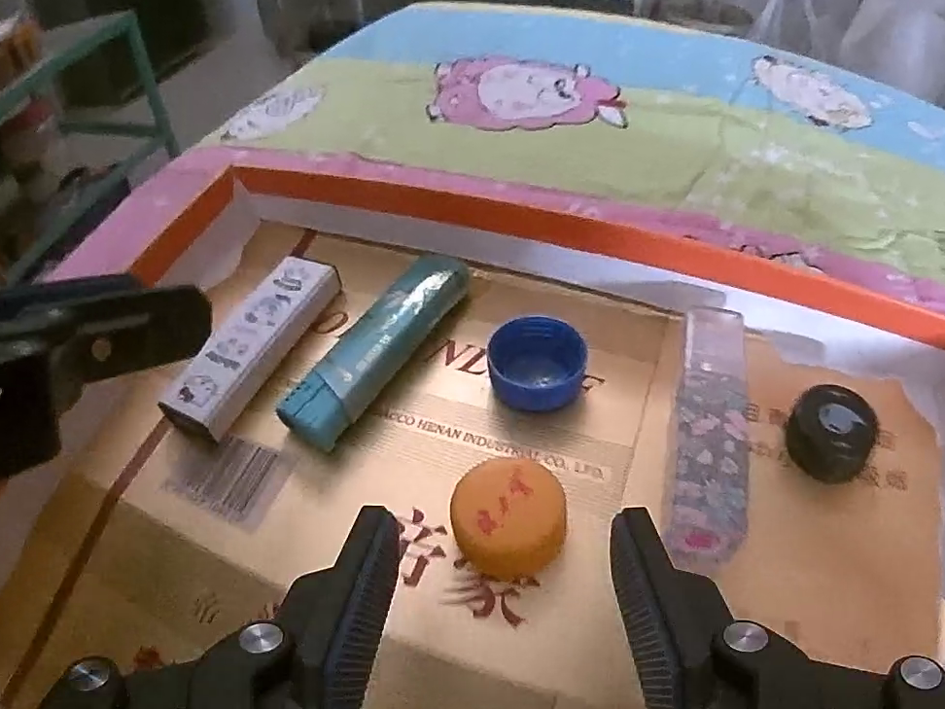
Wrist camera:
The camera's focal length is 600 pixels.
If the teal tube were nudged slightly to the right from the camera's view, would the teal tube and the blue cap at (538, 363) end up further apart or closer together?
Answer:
Closer together.
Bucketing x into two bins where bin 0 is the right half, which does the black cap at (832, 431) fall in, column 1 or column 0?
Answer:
Column 0.
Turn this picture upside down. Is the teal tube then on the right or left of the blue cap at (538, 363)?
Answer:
Right.
